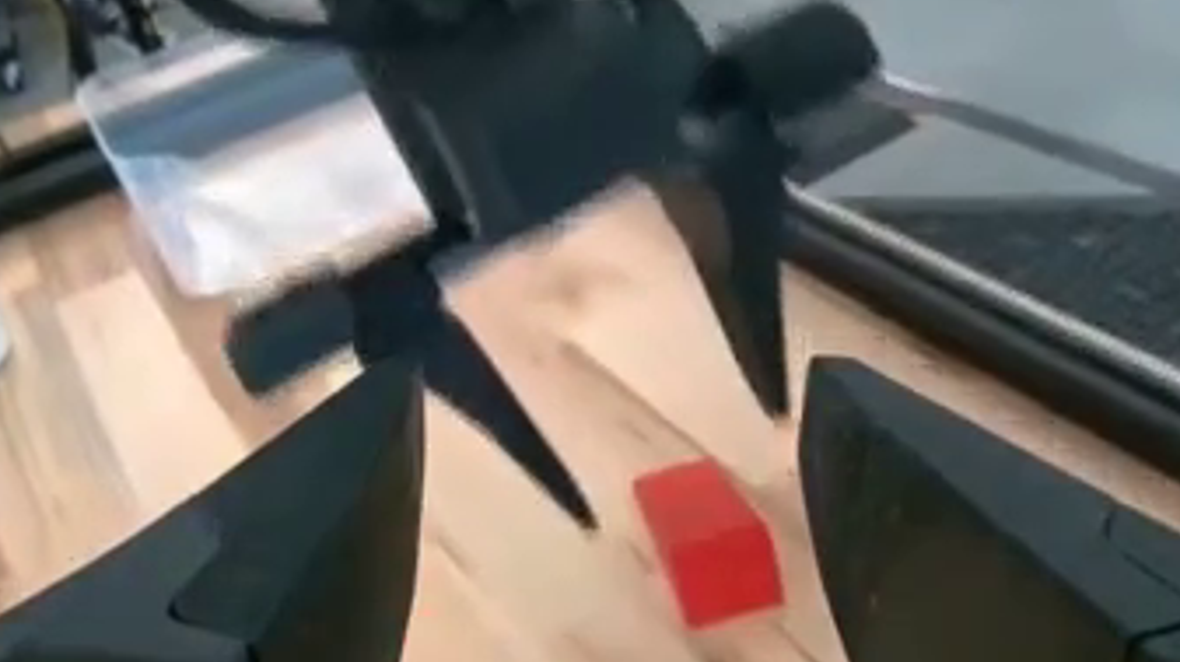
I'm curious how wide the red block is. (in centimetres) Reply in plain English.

The physical width of the red block comes out to 3.2 cm.

